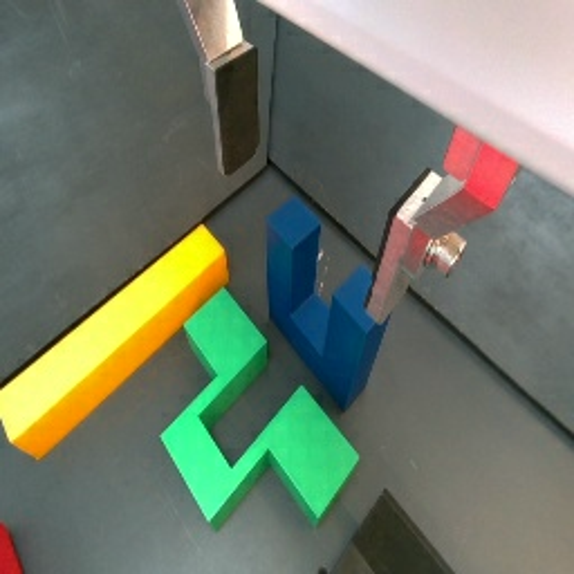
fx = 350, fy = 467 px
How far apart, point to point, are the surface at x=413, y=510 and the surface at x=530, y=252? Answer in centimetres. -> The actual distance between the surface at x=413, y=510 and the surface at x=530, y=252 is close to 19.0 cm.
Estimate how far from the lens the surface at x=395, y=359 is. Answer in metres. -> In camera coordinates, the surface at x=395, y=359 has a depth of 0.322 m.
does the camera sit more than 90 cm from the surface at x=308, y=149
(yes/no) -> No.
